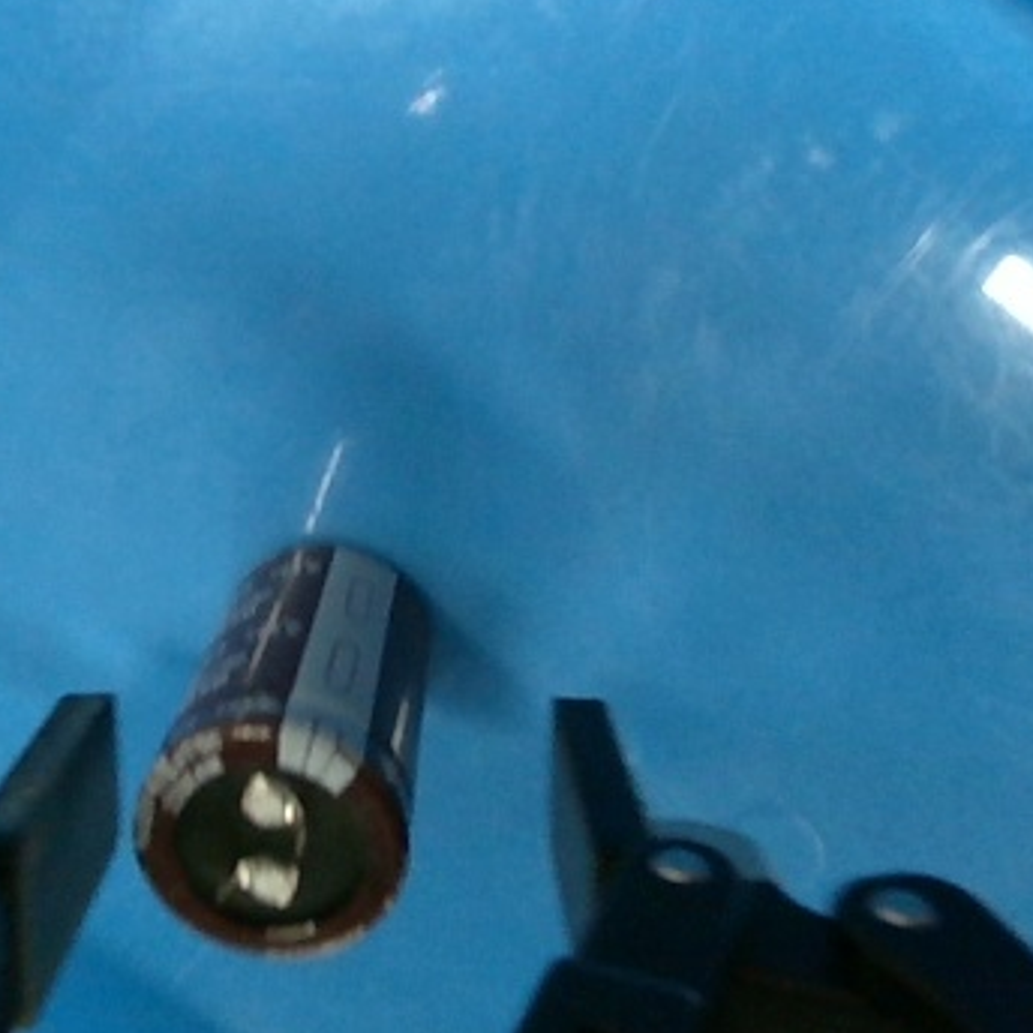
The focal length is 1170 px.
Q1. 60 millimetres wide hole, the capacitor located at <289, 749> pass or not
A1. yes

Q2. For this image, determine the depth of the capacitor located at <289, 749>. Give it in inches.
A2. 5.0 inches

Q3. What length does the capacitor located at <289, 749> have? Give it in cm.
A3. 5.3 centimetres

